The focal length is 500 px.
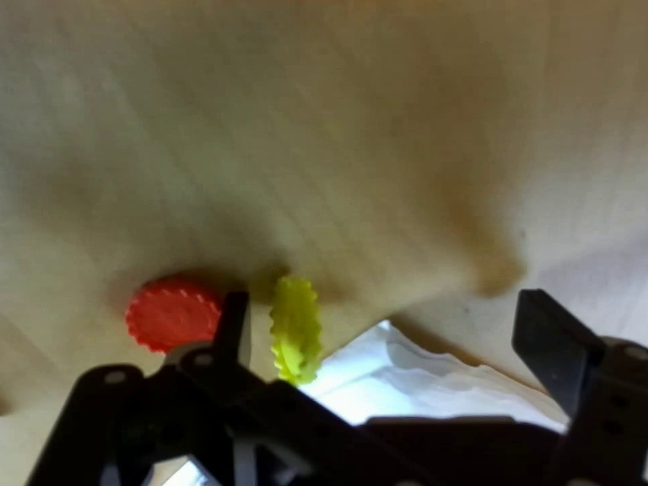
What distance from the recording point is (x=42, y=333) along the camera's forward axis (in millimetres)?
162

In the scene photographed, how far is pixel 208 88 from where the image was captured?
114 mm

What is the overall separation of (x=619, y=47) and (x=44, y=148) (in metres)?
0.138

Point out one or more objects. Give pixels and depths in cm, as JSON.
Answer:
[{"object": "yellow disc", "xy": [297, 331], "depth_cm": 14.7}, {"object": "red disc", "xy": [173, 315], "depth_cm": 15.3}, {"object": "crumpled white sheet", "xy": [431, 388], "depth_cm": 18.5}]

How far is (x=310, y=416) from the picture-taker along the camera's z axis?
3.46 inches

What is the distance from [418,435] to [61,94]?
4.21 inches

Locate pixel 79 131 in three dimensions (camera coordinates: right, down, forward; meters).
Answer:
(-0.060, -0.027, 0.118)

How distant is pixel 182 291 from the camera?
0.149m

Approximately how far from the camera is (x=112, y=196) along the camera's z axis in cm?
13.0

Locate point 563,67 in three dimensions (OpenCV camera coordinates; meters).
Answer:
(0.055, -0.041, 0.119)

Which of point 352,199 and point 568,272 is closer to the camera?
point 352,199

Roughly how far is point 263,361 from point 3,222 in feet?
0.314

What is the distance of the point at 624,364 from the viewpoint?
116mm

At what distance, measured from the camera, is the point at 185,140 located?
122 mm

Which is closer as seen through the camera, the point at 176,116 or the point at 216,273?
the point at 176,116

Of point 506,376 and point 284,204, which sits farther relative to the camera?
point 506,376

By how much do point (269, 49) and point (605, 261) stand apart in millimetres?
122

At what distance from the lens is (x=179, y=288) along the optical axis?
149 millimetres
